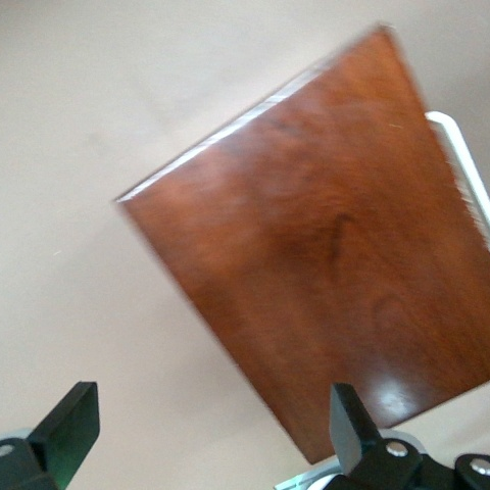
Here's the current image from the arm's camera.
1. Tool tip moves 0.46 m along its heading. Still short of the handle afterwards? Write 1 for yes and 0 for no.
0
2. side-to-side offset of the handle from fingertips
0.214 m to the right
